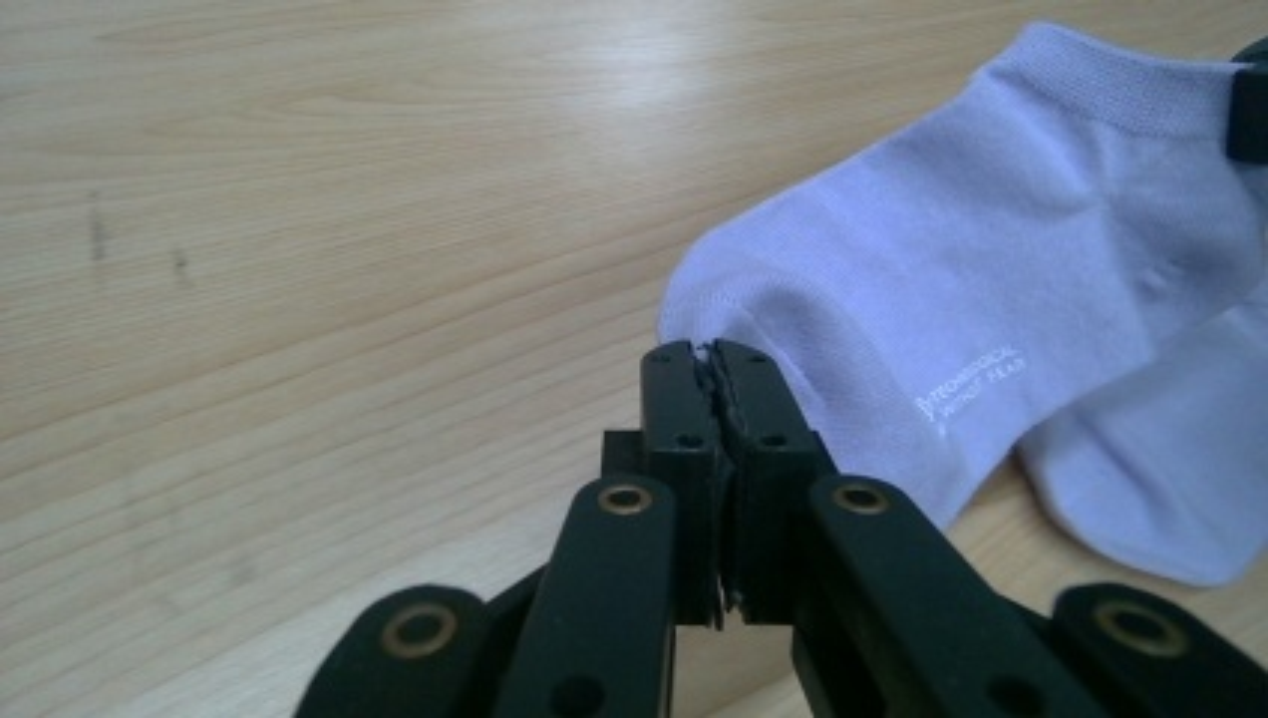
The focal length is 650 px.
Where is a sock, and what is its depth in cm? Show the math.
Position in the image: (976, 273)
Opposite edges: (897, 133), (1092, 387)
Apparent size = √((1092 − 897)² + (387 − 133)²) = 320 px
Actual size ≈ 7.8 cm
Depth = focal length × actual size / apparent size = 650 × 7.8 / 320 = 15.8 cm
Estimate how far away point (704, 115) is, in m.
0.272
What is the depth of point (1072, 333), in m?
0.157
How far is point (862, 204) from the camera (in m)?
0.154
